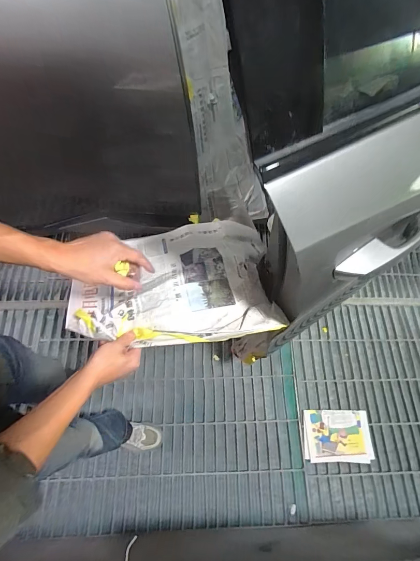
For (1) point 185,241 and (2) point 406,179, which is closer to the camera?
(1) point 185,241

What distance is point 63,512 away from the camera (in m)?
1.118

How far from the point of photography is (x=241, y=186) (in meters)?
1.199

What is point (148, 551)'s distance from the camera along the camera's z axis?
3.048ft

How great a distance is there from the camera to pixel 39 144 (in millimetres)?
968

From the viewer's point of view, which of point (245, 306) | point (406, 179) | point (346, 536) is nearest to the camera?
point (245, 306)

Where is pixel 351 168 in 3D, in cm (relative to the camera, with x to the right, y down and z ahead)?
(44.3, -34.4, 94.4)

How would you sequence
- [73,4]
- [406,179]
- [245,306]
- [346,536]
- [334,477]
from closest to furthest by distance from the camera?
1. [245,306]
2. [73,4]
3. [406,179]
4. [346,536]
5. [334,477]

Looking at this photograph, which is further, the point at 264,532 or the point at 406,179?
the point at 264,532

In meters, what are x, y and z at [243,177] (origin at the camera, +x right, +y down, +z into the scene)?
(0.133, -0.386, 1.179)

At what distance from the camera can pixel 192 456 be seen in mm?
1206

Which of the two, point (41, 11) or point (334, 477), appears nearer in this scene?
point (41, 11)

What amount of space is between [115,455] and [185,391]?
362 millimetres

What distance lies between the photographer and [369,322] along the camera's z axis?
1435mm

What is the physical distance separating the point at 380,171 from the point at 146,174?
2.487ft

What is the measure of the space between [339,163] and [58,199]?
0.948 metres

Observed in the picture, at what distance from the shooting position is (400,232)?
19.05 inches

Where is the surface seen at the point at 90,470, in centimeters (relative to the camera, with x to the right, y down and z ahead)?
(-46.3, 74.9, 119.8)

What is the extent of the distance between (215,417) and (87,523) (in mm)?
583

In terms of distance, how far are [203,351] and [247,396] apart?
11.01 inches

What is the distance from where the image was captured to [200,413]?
1.266 m

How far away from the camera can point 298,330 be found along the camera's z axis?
33.82 inches

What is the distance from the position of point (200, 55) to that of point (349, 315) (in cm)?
122.0
